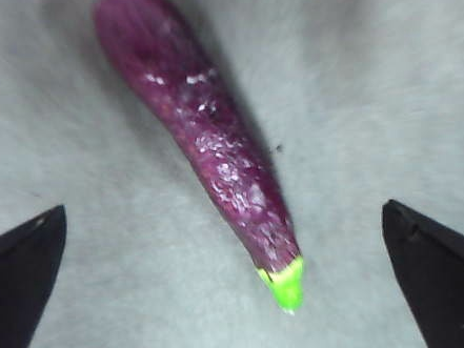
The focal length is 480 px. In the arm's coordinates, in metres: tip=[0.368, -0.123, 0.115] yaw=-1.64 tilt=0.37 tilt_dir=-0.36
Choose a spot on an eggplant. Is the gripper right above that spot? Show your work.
Eggplant: at (149, 42)
Where the gripper would land: (208, 184)
Gap right in the picture ~ -0.023 m
Gap up in the picture ~ 0.060 m
Picture right, in the arm's axes = (cos(yaw), sin(yaw)) = (cos(-1.64), sin(-1.64)) = (-0.069, -0.998)
Picture up, in the arm's axes = (-sin(yaw), cos(yaw)) = (0.998, -0.069)
Move = gap right * picture right + gap up * picture up = -0.023 * (-0.069, -0.998) + 0.060 * (0.998, -0.069) = (0.061, 0.019) m
Goal = tip + move = (0.368, -0.123) + (0.061, 0.019) = (0.429, -0.104) m
Distance to move = sqrt(0.061**2 + 0.019**2) = 0.064 m
Lined up (within 0.02 m)? 0.064 >= 0.02, so no
